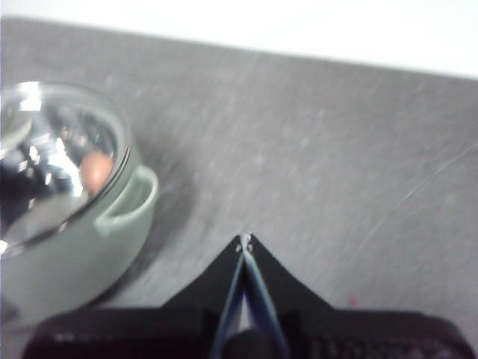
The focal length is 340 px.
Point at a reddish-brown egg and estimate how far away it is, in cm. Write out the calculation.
Position in the image: (94, 170)
Endpoints: (85, 187), (102, 153)
Span in the image = sqrt((102 - 85)^2 + (187 - 153)^2) = 38 px
Physical span: about 4.6 cm
Distance = focal length * physical span / span in the image = 340 * 4.6 / 38 = 41.2 cm
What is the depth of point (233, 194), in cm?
47.9
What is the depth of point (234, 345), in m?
0.087
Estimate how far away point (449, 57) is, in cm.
67.3
